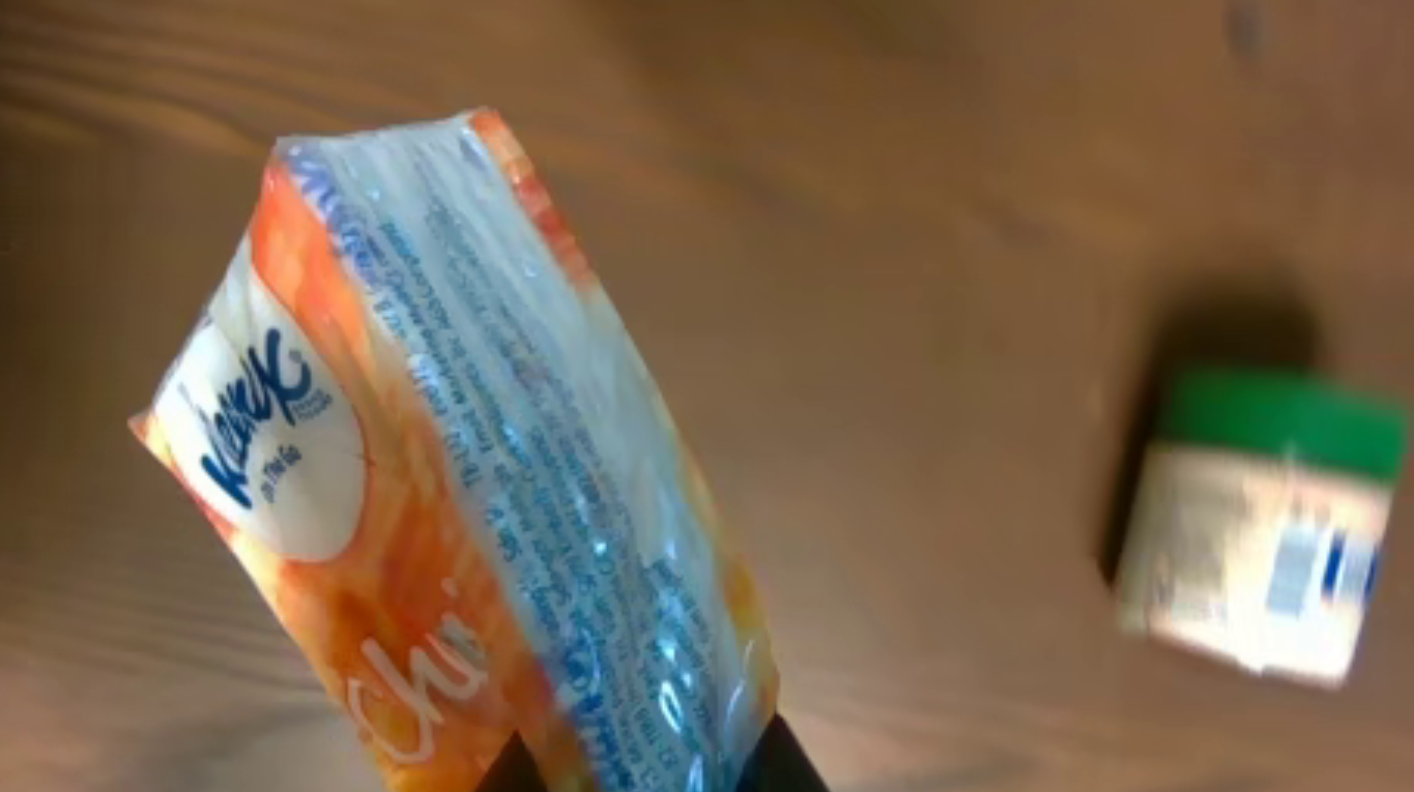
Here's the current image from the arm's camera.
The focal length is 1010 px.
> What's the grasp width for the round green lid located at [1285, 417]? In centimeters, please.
2.5 cm
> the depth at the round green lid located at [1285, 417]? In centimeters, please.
28.6 cm
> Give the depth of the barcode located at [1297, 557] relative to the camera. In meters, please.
0.282 m
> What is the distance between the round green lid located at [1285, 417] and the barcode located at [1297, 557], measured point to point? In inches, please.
1.6 in
